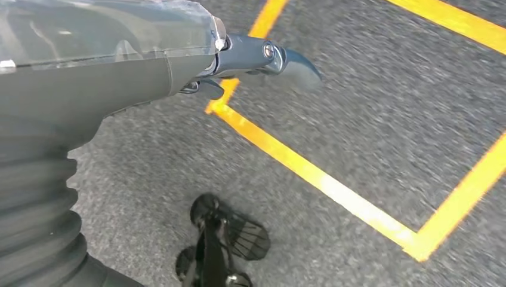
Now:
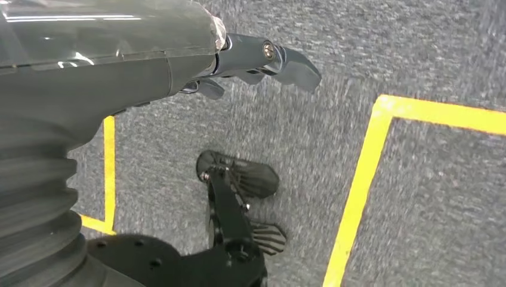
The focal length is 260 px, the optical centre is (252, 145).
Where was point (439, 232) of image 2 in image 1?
out of view
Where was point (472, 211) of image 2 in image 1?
out of view
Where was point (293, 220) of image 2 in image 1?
out of view
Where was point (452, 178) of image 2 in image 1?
out of view
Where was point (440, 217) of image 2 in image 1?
out of view
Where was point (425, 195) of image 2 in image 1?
out of view
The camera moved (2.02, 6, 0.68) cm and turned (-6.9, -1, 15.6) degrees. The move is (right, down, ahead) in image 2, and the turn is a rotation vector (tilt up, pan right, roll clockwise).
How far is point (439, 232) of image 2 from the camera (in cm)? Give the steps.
In image 1: out of view, so can't triangulate
Depth: about 56.3 cm
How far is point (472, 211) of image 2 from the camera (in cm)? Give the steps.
In image 1: out of view, so can't triangulate
Depth: about 53.6 cm
